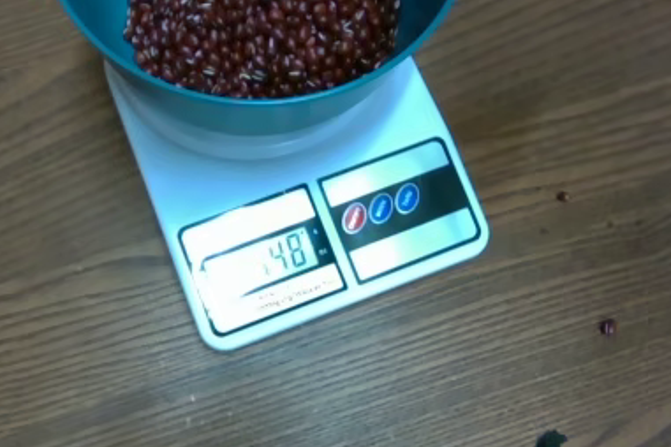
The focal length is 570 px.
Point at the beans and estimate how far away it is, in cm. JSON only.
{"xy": [263, 18], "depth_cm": 26.0}
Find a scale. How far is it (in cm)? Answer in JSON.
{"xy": [305, 227], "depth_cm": 28.0}
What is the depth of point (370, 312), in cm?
29.0
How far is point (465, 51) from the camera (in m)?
0.325
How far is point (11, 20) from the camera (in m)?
0.327
